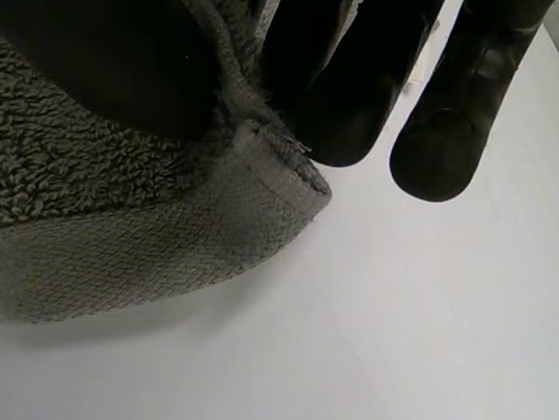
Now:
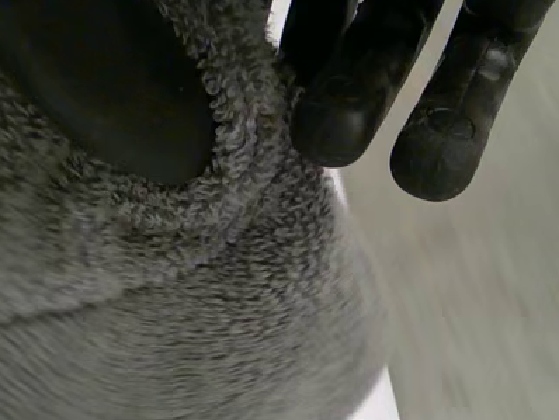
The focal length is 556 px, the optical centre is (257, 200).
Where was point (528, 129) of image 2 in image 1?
out of view
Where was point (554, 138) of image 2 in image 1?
out of view
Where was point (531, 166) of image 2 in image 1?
out of view
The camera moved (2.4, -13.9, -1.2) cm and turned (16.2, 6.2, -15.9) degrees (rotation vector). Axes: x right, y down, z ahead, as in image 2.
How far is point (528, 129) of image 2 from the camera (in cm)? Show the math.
In image 1: out of view, so can't triangulate
Depth: about 64.9 cm
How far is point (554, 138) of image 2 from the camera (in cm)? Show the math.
In image 1: out of view, so can't triangulate
Depth: about 63.3 cm
